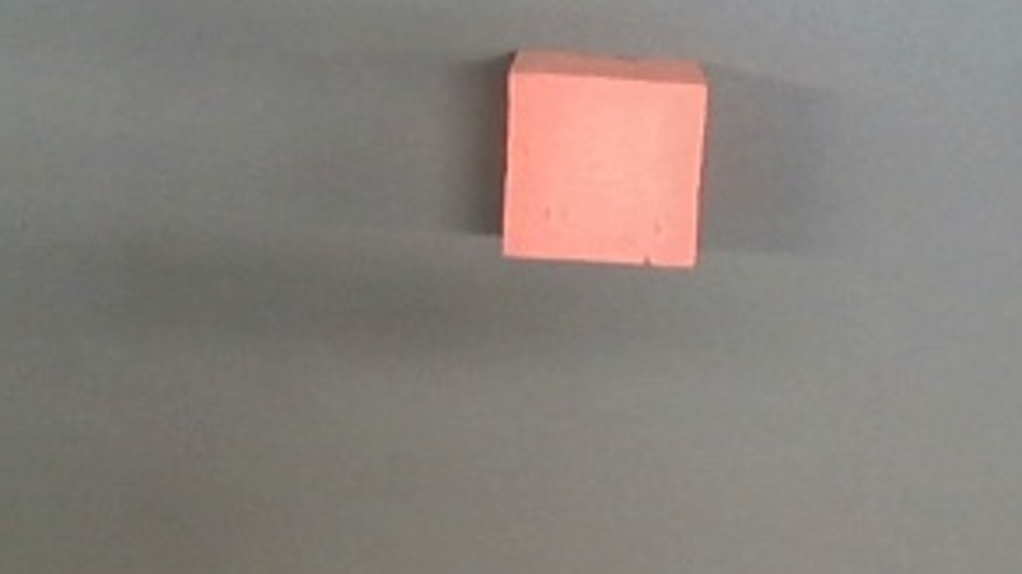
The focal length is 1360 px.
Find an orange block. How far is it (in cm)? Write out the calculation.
Pixel: (607, 134)
Opposite edges: (597, 262), (609, 59)
Size in pixels = √((609 - 597)² + (262 - 59)²) = 203 px
Physical size ≈ 6.4 cm
Distance = focal length × physical size / size in pixels = 1360 × 6.4 / 203 = 42.9 cm
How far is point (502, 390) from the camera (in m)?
0.508
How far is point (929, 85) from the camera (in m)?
0.476
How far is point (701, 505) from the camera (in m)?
0.520
